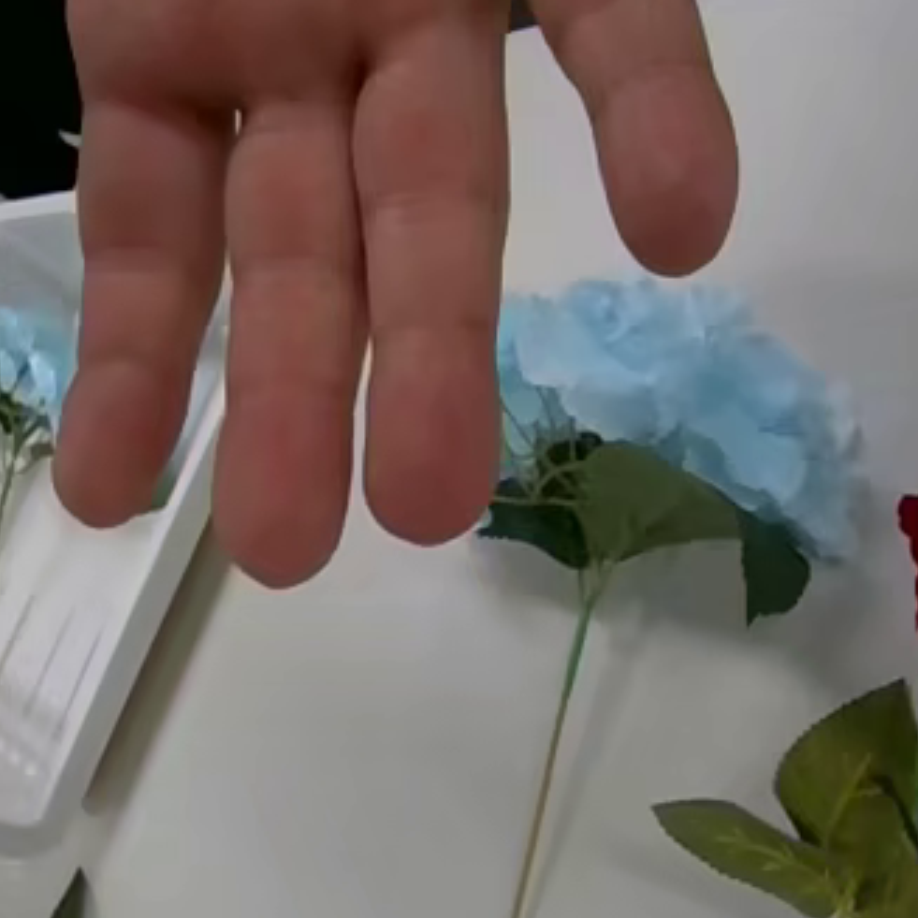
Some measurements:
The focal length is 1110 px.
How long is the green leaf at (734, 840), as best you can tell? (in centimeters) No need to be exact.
5 cm
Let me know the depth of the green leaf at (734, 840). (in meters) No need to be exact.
0.32 m
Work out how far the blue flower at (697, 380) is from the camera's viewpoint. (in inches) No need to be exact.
14 in
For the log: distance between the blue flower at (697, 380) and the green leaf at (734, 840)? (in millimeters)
143 mm
